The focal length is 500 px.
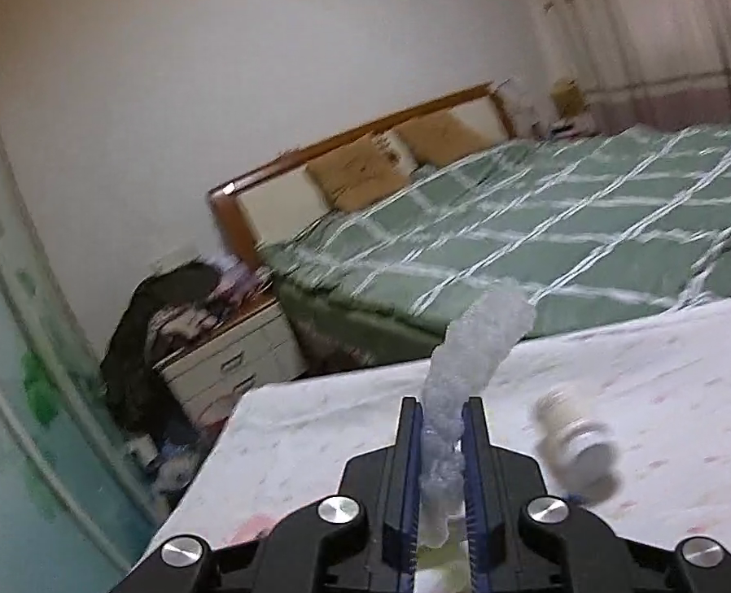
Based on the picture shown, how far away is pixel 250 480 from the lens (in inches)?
20.19

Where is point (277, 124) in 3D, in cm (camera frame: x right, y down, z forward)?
(-47.6, -88.6, 246.7)

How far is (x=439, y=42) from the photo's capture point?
282.9cm

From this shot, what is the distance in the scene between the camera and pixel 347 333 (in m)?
1.644

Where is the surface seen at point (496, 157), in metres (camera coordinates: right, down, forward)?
(0.669, -0.730, 2.478)

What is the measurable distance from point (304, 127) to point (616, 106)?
2043 millimetres

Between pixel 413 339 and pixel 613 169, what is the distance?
1099 millimetres

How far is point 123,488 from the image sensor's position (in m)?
1.543

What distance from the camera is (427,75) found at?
281.9cm

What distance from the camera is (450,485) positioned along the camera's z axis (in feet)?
0.408

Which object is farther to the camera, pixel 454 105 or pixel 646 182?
pixel 454 105

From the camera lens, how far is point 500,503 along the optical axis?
0.082 meters

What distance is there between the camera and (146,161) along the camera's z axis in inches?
86.76

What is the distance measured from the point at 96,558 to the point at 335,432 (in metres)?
0.766

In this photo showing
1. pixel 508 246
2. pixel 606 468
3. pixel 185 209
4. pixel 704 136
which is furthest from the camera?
pixel 185 209

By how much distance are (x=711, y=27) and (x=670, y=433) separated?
290.9 centimetres
